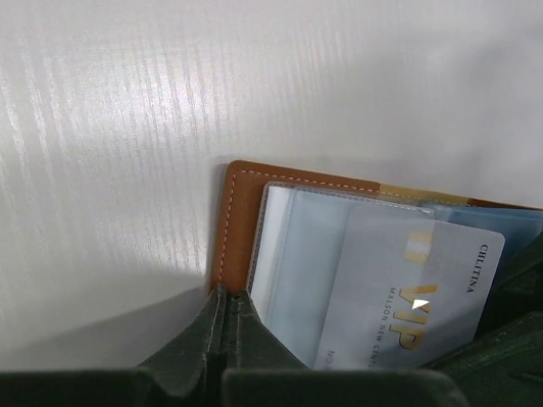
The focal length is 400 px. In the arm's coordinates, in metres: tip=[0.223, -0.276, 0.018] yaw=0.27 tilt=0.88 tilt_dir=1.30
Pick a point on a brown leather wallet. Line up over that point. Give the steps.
Brown leather wallet: at (246, 177)
Going straight down, the gripper lands at: (224, 295)
Gap right in the image ≈ 0.006 m
Gap up in the image ≈ 0.044 m
Image right, in the arm's axes = (cos(yaw), sin(yaw)) = (cos(0.27), sin(0.27)) = (0.964, 0.267)
Image up, in the arm's axes = (-sin(yaw), cos(yaw)) = (-0.267, 0.964)
Move = gap right × image right + gap up × image up = 0.006 × (0.964, 0.267) + 0.044 × (-0.267, 0.964) = (-0.006, 0.044) m
Target = tip + move = (0.223, -0.276) + (-0.006, 0.044) = (0.217, -0.232) m
Distance to move = √((-0.006)² + 0.044²) = 0.044 m
Lined up before the move (within 0.02 m)? 0.044 ≥ 0.02, so no
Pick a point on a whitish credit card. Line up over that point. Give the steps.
Whitish credit card: at (414, 277)
Going straight down, the gripper lands at: (224, 295)
Gap right in the image ≈ 0.054 m
Gap up in the image ≈ 0.008 m
Image right, in the arm's axes = (cos(yaw), sin(yaw)) = (cos(0.27), sin(0.27)) = (0.964, 0.267)
Image up, in the arm's axes = (-sin(yaw), cos(yaw)) = (-0.267, 0.964)
Move = gap right × image right + gap up × image up = 0.054 × (0.964, 0.267) + 0.008 × (-0.267, 0.964) = (0.050, 0.022) m
Target = tip + move = (0.223, -0.276) + (0.050, 0.022) = (0.273, -0.254) m
Distance to move = √(0.050² + 0.022²) = 0.055 m
Lined up before the move (within 0.02 m)? 0.055 ≥ 0.02, so no
